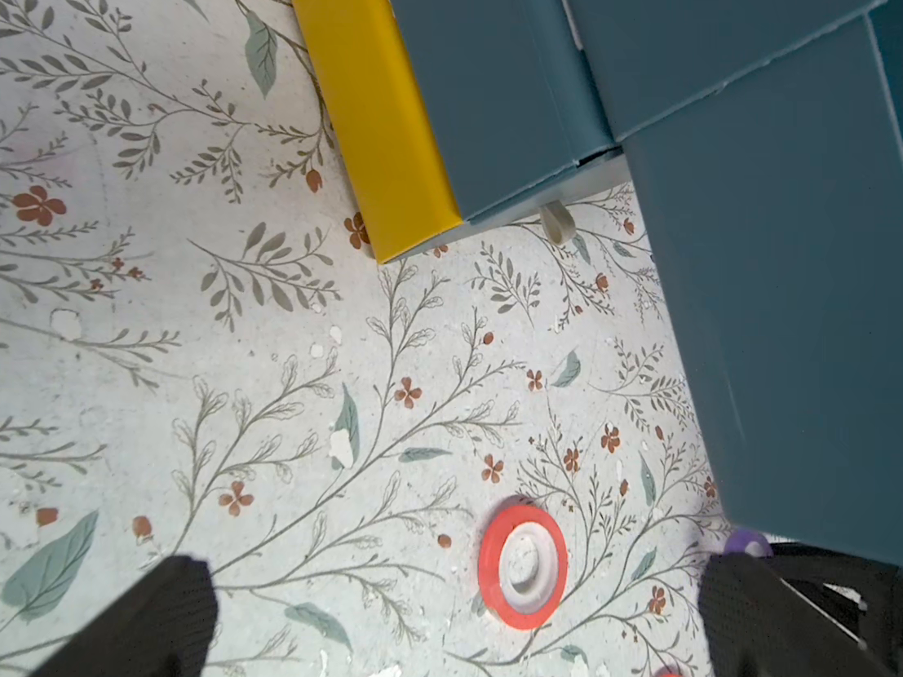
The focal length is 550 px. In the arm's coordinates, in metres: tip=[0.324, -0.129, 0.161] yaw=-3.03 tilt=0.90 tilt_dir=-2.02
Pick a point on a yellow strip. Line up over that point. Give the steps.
Yellow strip: pixel (392, 160)
Spot straight below the gripper: (254, 496)
Error right in the picture ≈ 0.032 m
Error up in the picture ≈ 0.126 m
Picture right, in the arm's axes = (cos(yaw), sin(yaw)) = (cos(-3.03), sin(-3.03)) = (-0.994, -0.111)
Picture up, in the arm's axes = (-sin(yaw), cos(yaw)) = (0.111, -0.994)
Move = error right * picture right + error up * picture up = 0.032 * (-0.994, -0.111) + 0.126 * (0.111, -0.994) = (-0.018, -0.129) m
Goal = tip + move = (0.324, -0.129) + (-0.018, -0.129) = (0.306, -0.258) m
Distance to move = sqrt((-0.018)^2 + (-0.129)^2) = 0.130 m
Lined up before moving (within 0.02 m)? 0.130 >= 0.02, so no
